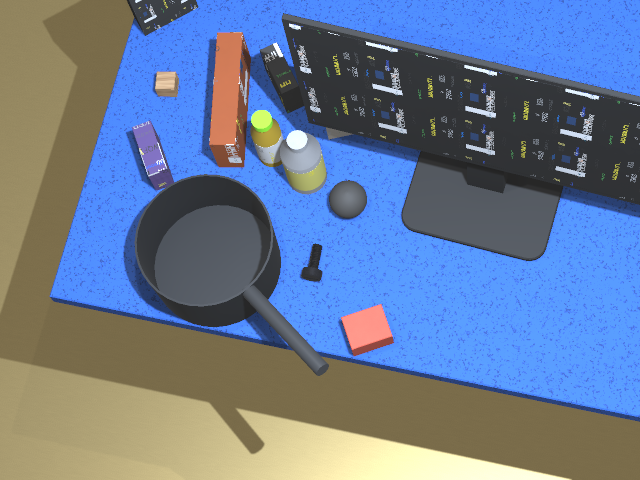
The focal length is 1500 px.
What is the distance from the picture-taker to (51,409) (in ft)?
10.273

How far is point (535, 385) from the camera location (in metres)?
2.133

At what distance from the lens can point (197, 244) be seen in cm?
225.2

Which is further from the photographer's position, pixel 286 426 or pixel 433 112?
pixel 286 426

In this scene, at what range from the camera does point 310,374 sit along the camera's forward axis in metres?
3.100

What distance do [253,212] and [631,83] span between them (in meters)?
0.606

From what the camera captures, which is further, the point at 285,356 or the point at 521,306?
the point at 285,356

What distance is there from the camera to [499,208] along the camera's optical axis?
7.274 feet

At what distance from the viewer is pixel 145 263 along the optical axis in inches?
86.02

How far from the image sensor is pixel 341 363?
310.2 centimetres

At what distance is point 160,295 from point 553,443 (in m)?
1.164

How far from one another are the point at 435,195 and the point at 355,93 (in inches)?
11.11

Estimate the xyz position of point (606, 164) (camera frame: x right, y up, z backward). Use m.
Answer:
(0.379, 0.100, -1.983)

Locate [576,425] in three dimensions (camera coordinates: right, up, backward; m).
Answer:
(0.515, -0.373, -3.010)

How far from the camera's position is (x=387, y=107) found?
6.655ft

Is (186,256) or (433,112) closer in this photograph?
(433,112)

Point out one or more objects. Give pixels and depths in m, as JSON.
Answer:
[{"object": "bolt", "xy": [313, 265], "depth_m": 2.203}, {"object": "pot", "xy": [215, 257], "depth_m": 2.243}]

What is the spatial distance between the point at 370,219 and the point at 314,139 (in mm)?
155
